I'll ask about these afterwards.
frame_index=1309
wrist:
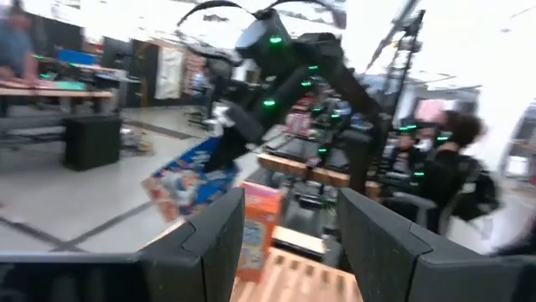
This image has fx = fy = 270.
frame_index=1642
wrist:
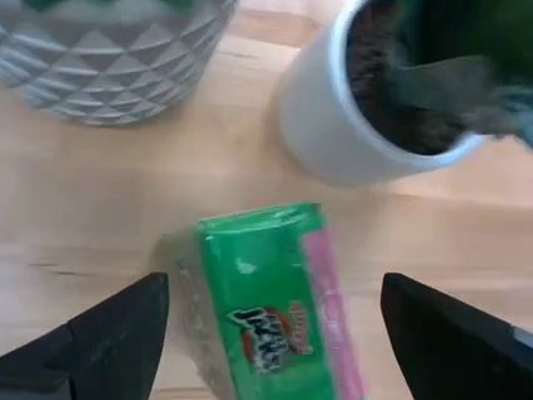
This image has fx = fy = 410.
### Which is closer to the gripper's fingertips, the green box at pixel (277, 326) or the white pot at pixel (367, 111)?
The green box.

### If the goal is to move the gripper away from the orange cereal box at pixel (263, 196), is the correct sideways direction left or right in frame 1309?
Right.

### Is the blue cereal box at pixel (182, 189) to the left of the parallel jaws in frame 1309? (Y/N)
Y.

